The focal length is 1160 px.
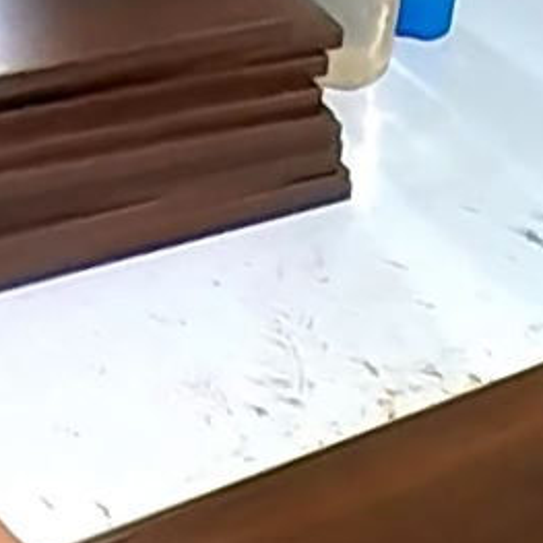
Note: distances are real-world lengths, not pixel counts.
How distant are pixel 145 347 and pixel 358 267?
0.14 meters

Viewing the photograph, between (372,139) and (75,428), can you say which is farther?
(372,139)

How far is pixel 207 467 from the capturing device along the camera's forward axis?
53.8 cm

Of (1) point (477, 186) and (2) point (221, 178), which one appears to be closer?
(2) point (221, 178)

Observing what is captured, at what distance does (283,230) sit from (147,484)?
0.21 metres

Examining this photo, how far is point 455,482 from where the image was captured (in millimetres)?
488

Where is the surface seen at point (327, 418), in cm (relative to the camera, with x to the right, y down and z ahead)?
(2.7, 7.2, 56.9)

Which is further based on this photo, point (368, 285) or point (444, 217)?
point (444, 217)

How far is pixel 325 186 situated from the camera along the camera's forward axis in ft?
2.32

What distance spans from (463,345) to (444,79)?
34.9 cm

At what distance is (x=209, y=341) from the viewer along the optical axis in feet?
2.04

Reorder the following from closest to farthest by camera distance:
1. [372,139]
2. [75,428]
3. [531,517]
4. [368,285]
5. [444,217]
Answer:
[531,517] < [75,428] < [368,285] < [444,217] < [372,139]

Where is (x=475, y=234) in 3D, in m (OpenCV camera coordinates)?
(0.126, -0.023, 0.714)

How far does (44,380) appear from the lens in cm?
58.3

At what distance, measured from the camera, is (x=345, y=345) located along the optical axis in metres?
0.61

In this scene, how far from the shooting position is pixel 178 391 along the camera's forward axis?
585 millimetres

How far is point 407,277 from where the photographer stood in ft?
2.20

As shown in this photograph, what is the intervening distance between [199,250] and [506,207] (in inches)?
7.94

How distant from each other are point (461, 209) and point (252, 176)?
144 millimetres

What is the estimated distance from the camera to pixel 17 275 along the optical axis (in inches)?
25.31

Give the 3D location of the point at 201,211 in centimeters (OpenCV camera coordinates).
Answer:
(-4.1, -3.5, 67.7)

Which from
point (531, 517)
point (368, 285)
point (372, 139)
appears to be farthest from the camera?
point (372, 139)

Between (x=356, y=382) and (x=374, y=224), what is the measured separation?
149mm
